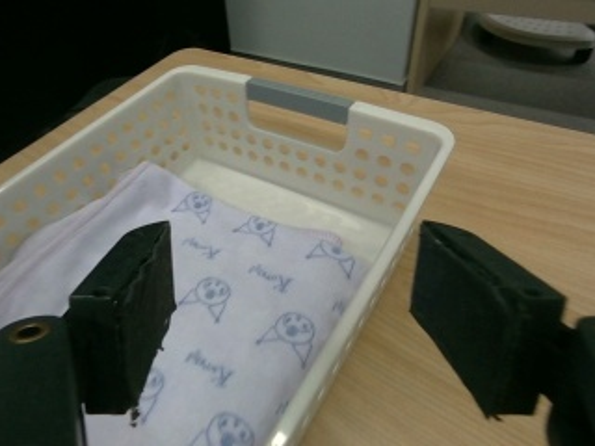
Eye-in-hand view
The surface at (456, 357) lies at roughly 88 millimetres from the camera.
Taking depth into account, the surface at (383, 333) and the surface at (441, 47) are 1562 millimetres apart.
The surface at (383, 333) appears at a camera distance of 237 millimetres.
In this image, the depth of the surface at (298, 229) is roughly 269 millimetres.
